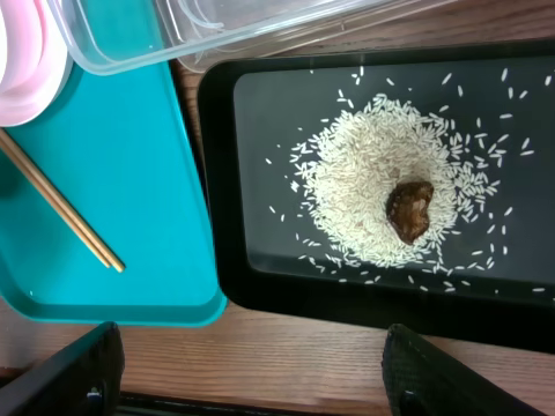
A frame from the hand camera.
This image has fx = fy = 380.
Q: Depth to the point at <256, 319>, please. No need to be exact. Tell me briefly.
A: Maybe 36 centimetres.
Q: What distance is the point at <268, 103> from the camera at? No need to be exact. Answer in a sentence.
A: I'd say 28 centimetres.
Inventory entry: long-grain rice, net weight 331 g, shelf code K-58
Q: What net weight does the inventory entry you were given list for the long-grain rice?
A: The entry lists a net weight of 331 g.
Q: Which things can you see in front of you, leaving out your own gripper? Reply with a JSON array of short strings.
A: ["teal tray", "black tray", "chopsticks", "white rice", "dark brown lump", "clear plastic container", "pink dish"]
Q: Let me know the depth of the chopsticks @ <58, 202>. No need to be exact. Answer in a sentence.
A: I'd estimate 36 centimetres.
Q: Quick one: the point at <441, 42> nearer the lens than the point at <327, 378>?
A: yes
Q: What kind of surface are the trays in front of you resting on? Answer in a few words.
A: A brown wood-grain surface
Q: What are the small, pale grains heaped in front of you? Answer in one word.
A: Rice
